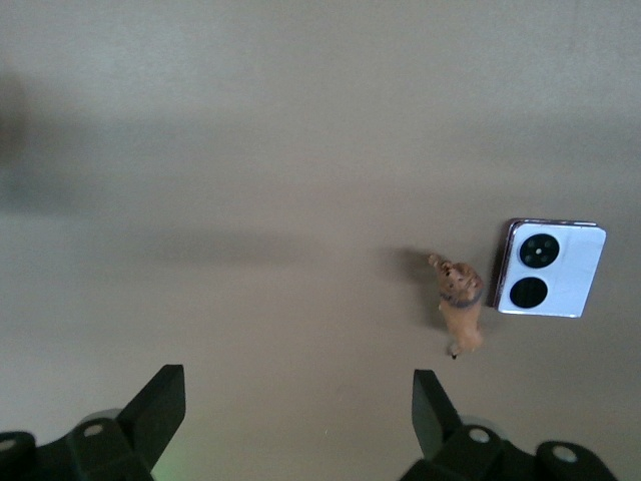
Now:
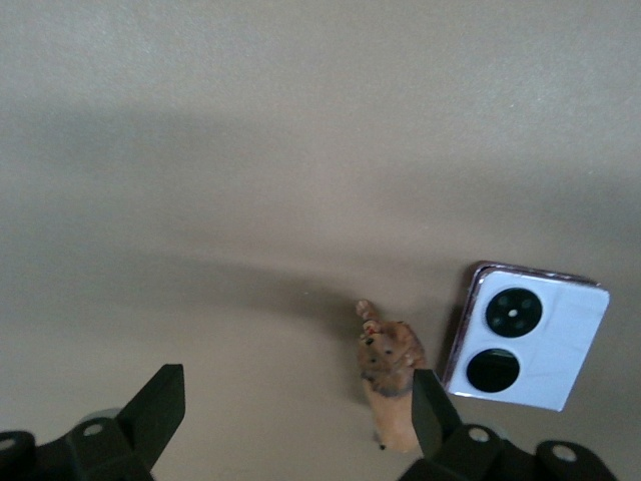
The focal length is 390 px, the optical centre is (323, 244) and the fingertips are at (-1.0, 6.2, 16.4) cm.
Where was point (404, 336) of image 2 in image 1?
[467, 270]
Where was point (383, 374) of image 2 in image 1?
[458, 292]
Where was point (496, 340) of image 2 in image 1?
[528, 271]
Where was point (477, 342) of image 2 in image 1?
[515, 274]
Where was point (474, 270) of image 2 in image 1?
[509, 224]
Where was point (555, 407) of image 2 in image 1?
[575, 314]
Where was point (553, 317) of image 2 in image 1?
[567, 251]
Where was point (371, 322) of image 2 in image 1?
[446, 263]
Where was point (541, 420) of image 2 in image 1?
[566, 325]
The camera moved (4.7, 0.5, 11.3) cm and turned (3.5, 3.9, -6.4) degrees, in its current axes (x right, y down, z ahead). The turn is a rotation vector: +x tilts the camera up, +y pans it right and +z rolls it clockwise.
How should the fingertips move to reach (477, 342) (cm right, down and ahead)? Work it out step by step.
Match in image 1: (515, 274)
Lens distortion: small
Without the rotation = (515, 274) rotated by (-3.5, -3.9, 6.4) degrees = (479, 316)
Disparity in y = 316 − 342 = -26 px
Pixels from centre = 316 − 244 = 72 px
Depth = (focal length × move down − pixels from centre × move ahead) ÷ disparity = (390 × 0.5 − 72 × 11.3) ÷ (-26) = (195 − 813.6) ÷ (-26) = -618.6 ÷ (-26) = 23.8 cm
Right of the camera = (x − centre x) × depth ÷ focal length = (477 − 323) × 23.8 ÷ 390 = 9.4 cm
Down from the camera = (y − centre y) × depth ÷ focal length = (342 − 244) × 23.8 ÷ 390 = 6.0 cm
Offset = (right, down, depth) − fingertips = (9.4, 6.0, 23.8) − (-1.0, 6.2, 16.4) = (10.4, -0.2, 7.4) cm
Between the fingers? no
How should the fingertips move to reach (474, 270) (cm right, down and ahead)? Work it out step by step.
Match in image 1: (509, 224)
Lens distortion: small
Without the rotation = (509, 224) rotated by (-3.5, -3.9, 6.4) degrees = (477, 267)
Disparity in x = 477 − 474 = 3 px, too small to triangulate
Estimated depth ≈ 23.1 cm
Right of the camera = (x − centre x) × depth ÷ focal length = (474 − 323) × 23.1 ÷ 390 = 8.9 cm
Down from the camera = (y − centre y) × depth ÷ focal length = (270 − 244) × 23.1 ÷ 390 = 1.5 cm
Offset = (right, down, depth) − fingertips = (8.9, 1.5, 23.1) − (-1.0, 6.2, 16.4) = (9.9, -4.7, 6.7) cm
Between the fingers? no
